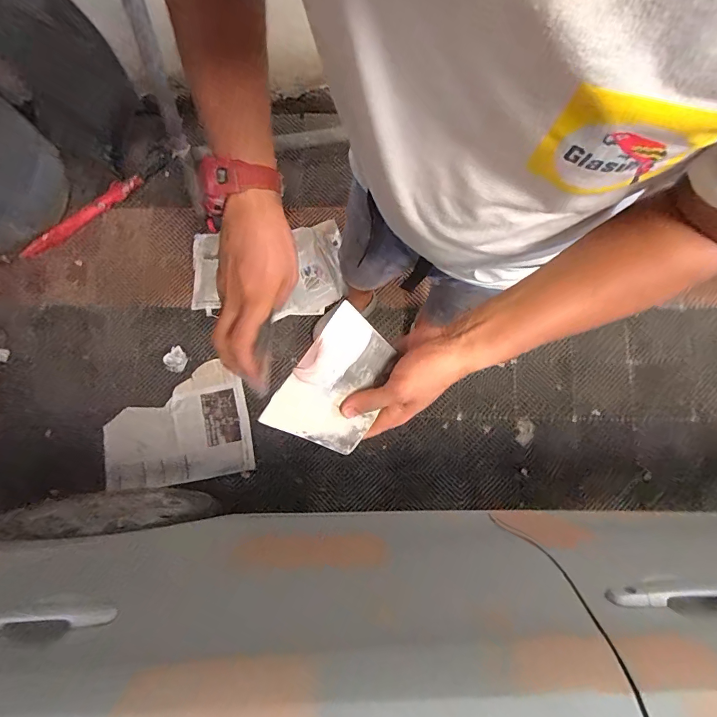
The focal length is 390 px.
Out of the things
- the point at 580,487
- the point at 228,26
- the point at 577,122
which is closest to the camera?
the point at 577,122

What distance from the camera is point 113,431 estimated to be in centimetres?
139.2

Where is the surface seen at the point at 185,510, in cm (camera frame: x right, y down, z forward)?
(-54.0, 47.4, 121.6)

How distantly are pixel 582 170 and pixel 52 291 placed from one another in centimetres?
179.3

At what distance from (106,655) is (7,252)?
1747mm

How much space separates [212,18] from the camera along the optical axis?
33.2 cm

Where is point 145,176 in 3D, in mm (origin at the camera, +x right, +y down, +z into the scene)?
(-845, -721, 1538)

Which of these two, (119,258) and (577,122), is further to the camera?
(119,258)

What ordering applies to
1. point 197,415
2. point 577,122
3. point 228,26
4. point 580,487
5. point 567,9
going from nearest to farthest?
point 567,9, point 577,122, point 228,26, point 580,487, point 197,415

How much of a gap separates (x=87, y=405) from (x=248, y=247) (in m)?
1.367

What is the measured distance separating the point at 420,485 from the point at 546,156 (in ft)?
4.024

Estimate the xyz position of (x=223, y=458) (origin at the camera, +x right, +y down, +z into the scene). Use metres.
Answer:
(-0.477, 0.356, 1.376)

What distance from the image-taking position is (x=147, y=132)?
1.549m

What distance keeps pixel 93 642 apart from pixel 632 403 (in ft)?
5.196

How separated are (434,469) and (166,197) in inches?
57.07

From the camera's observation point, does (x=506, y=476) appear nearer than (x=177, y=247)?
Yes

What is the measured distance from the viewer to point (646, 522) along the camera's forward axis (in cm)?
126.7

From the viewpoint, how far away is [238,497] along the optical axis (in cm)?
131.5

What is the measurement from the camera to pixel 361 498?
1.337m

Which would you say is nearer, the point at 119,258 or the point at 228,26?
the point at 228,26

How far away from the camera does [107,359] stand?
56.44 inches

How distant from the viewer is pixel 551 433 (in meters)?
1.355

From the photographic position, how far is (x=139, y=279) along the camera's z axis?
1.496 metres
